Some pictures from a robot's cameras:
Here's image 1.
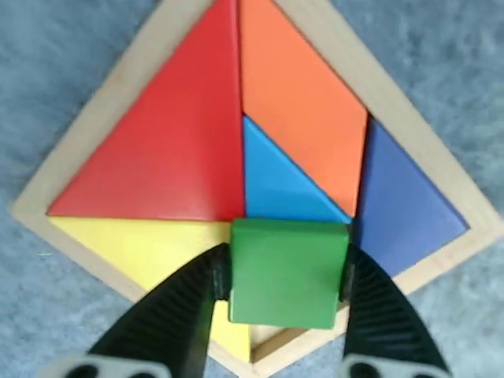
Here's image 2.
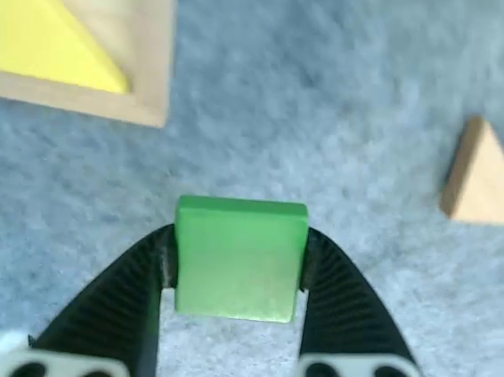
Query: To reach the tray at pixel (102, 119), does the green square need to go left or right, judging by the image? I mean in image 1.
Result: left
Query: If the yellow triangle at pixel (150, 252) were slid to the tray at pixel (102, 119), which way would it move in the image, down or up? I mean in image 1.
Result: up
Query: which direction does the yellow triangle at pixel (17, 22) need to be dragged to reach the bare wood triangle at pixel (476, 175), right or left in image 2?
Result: right
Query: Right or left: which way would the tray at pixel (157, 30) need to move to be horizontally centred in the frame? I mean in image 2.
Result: right
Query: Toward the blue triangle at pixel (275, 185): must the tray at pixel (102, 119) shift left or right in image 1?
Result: right
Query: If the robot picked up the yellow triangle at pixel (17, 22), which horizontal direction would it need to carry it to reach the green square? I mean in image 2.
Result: right
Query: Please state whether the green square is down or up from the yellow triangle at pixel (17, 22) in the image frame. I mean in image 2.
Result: down
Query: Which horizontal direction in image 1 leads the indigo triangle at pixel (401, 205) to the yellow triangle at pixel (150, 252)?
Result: left
